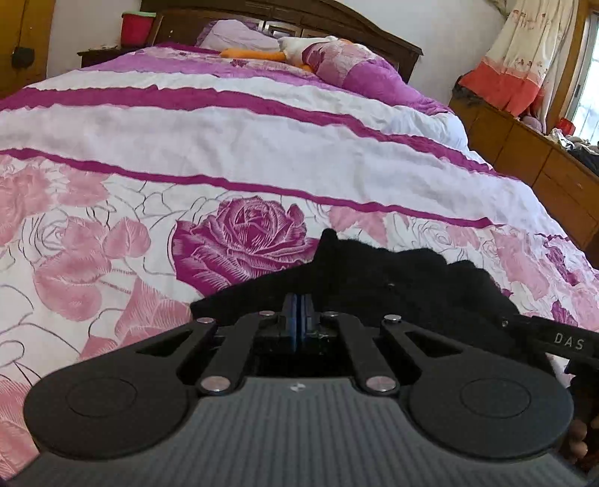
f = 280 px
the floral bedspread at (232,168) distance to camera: 266 millimetres
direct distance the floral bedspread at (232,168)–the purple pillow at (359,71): 878 millimetres
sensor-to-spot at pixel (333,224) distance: 241 millimetres
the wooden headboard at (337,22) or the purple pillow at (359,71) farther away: The wooden headboard
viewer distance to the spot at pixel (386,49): 1707 millimetres
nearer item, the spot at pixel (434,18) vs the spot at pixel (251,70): The spot at pixel (251,70)
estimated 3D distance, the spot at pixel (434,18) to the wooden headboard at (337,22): 853 millimetres
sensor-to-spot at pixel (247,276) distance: 174 millimetres
